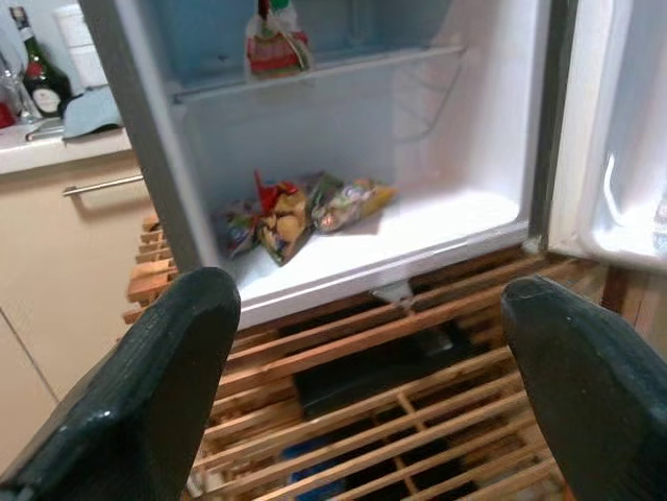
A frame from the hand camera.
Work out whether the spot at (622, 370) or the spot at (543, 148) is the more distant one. spot at (543, 148)
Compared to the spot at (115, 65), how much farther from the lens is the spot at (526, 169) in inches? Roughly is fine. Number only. 5
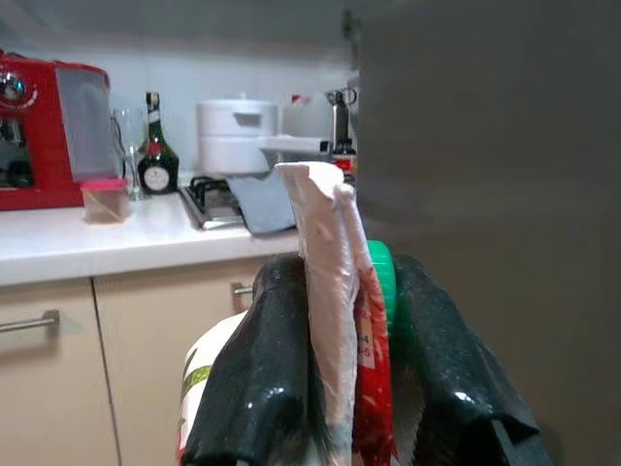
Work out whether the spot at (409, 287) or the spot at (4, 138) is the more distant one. spot at (4, 138)
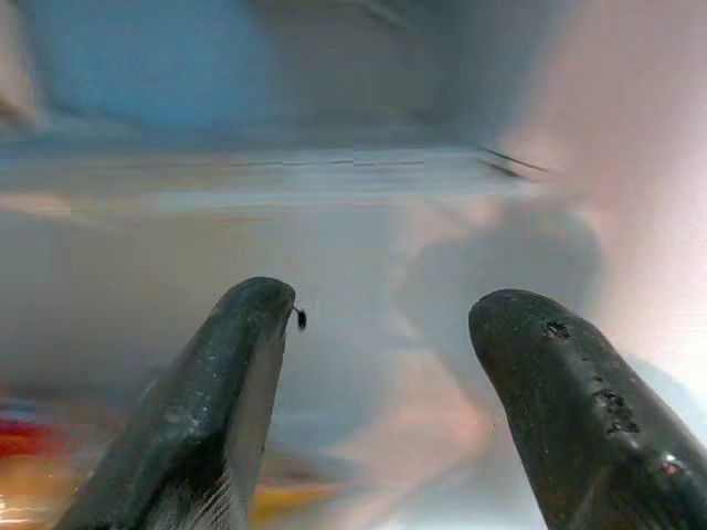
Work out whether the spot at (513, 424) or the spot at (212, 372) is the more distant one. spot at (513, 424)
